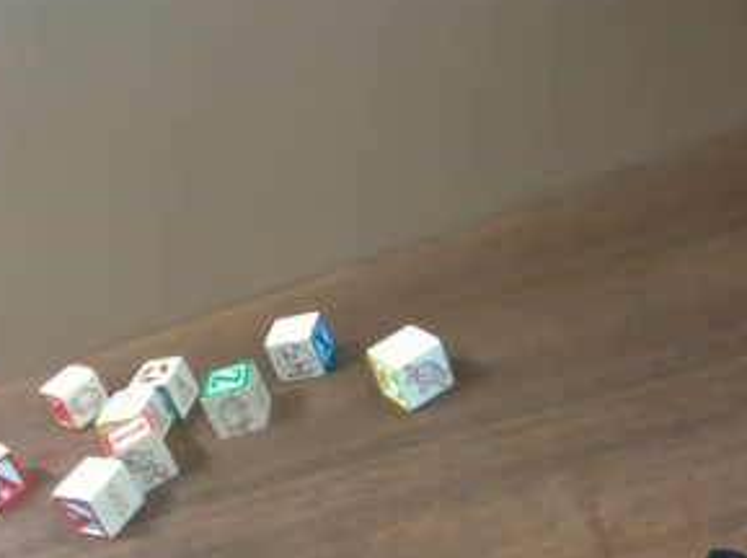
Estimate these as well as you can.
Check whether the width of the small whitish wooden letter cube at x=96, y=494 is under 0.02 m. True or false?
false

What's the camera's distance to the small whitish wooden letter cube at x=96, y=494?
It's roughly 438 mm from the lens.

